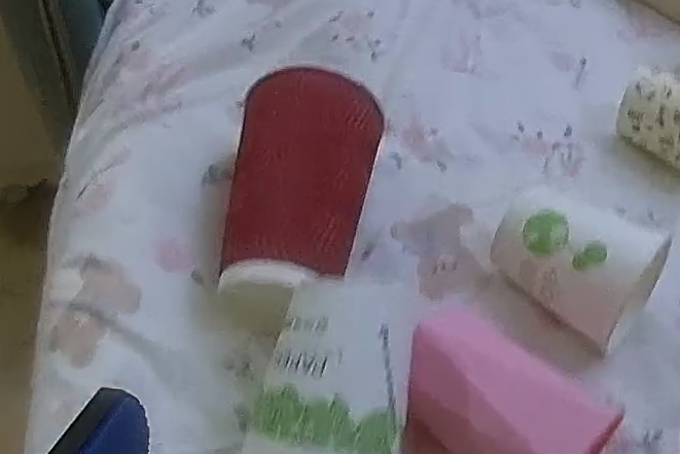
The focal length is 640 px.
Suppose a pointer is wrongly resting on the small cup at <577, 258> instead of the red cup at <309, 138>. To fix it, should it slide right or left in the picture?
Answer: left
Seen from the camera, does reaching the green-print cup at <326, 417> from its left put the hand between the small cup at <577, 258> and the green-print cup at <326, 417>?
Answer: no
